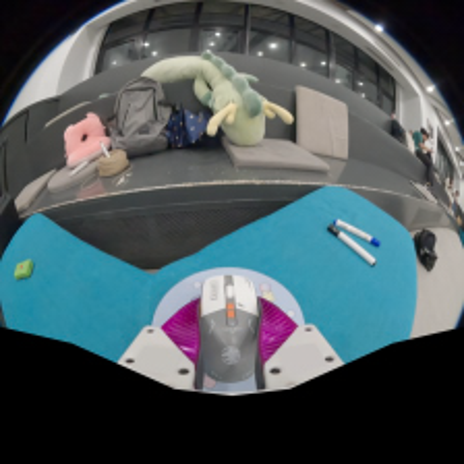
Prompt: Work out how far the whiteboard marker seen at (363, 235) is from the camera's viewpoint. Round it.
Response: About 36 cm.

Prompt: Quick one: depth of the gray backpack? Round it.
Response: I'd estimate 65 cm.

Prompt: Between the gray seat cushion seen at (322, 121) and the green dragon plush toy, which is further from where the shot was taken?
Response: That would be the gray seat cushion.

